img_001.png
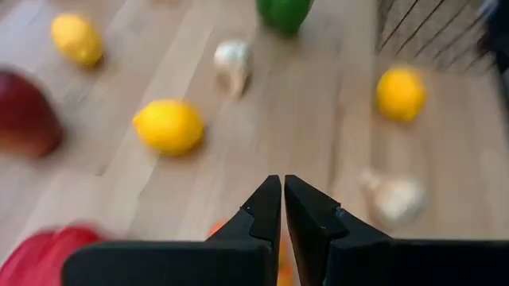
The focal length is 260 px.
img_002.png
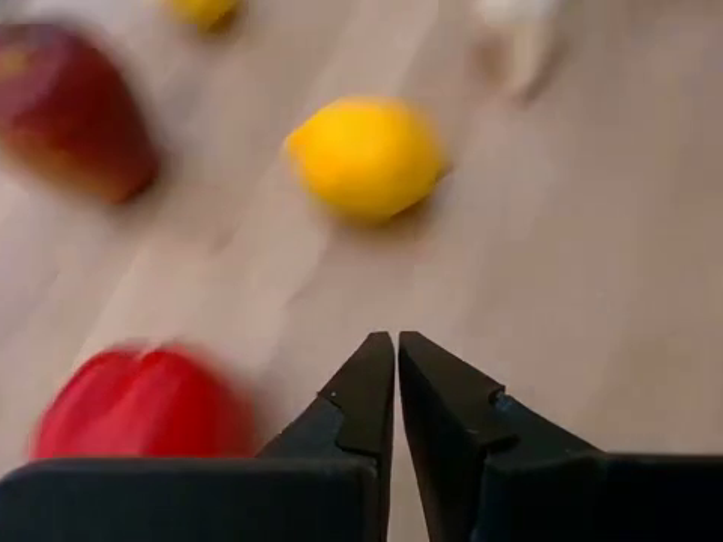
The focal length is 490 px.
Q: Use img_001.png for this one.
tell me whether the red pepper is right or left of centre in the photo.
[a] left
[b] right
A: a
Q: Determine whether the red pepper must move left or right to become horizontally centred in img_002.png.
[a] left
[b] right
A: b
